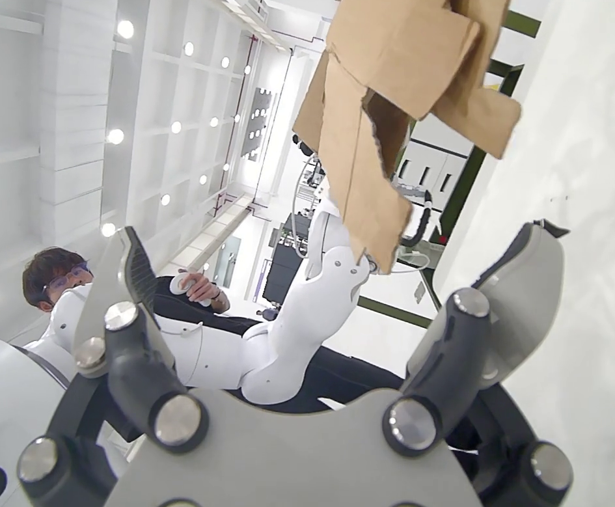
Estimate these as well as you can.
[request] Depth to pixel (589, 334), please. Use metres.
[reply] 0.28 metres
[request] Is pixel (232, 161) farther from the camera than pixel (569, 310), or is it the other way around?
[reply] pixel (232, 161)
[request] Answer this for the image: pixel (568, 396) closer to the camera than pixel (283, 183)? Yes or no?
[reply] yes
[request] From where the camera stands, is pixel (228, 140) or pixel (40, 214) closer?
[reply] pixel (40, 214)
